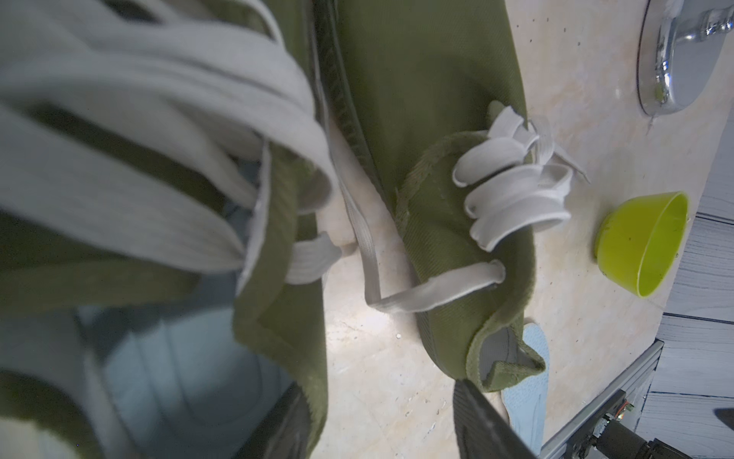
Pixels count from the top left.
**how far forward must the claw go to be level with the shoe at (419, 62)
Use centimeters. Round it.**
The forward distance from the fingertips along the gripper's pointing direction to the shoe at (419, 62) is 6cm.

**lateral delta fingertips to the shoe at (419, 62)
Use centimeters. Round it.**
The left/right gap between the gripper fingers and the shoe at (419, 62) measures 2cm right.

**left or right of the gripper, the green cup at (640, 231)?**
For alignment with the green cup at (640, 231), the direction of travel is right.

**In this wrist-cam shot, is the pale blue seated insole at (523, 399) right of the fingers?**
Yes.

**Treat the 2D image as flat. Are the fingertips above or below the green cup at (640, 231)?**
The fingertips appear below the green cup at (640, 231) in the 2D image.

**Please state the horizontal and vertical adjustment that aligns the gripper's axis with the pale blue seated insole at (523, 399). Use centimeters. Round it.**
To center the pale blue seated insole at (523, 399) on the tool axis, the gripper moves 18cm right and 22cm down.

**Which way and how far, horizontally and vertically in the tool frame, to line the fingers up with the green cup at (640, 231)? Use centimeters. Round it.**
In the gripper's own frame, pointing the fingers straight at the green cup at (640, 231) calls for a shift of 27cm right and 2cm down.

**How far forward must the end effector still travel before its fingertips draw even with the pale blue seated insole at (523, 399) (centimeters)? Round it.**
Projected onto the approach axis, the distance from the fingertips to the pale blue seated insole at (523, 399) comes to 14cm.

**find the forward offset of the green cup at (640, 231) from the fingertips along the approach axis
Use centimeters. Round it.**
The remaining forward travel before the fingers are even with the green cup at (640, 231) is 17cm.

